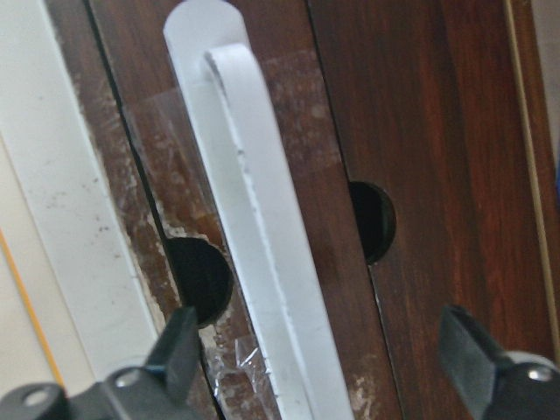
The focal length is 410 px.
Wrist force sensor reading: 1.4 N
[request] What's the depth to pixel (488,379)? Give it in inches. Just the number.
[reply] 4.3
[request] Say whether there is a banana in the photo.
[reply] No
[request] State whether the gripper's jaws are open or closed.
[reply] Open
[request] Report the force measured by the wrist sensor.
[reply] 1.4 N
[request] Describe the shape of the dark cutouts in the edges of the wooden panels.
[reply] Half circles
